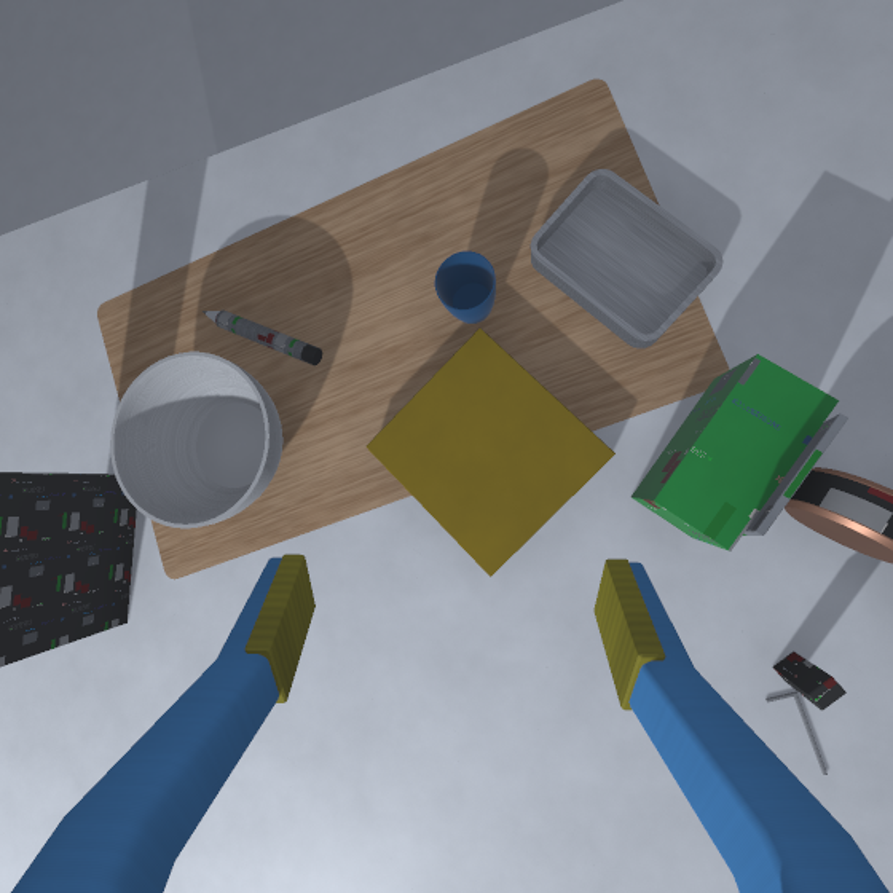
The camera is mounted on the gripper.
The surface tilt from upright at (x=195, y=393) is 32 degrees.
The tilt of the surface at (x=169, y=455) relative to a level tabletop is 57 degrees.
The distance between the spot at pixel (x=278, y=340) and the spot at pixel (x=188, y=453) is 14.5 centimeters.
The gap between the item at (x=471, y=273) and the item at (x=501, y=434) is 0.8 centimeters.
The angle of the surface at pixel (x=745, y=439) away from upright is 90 degrees.
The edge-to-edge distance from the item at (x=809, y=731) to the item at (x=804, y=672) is 0.9 centimeters.
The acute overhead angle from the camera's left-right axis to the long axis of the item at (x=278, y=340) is 23 degrees.
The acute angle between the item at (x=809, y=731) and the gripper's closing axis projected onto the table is 72 degrees.
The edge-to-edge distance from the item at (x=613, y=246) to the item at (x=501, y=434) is 7.7 centimeters.
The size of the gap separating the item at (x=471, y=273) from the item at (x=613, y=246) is 4.2 centimeters.
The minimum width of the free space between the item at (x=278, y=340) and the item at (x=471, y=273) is 13.0 centimeters.
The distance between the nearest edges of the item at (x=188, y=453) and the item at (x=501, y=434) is 7.4 centimeters.
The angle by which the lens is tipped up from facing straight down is 11 degrees.
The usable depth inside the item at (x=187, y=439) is 6.9 centimeters.
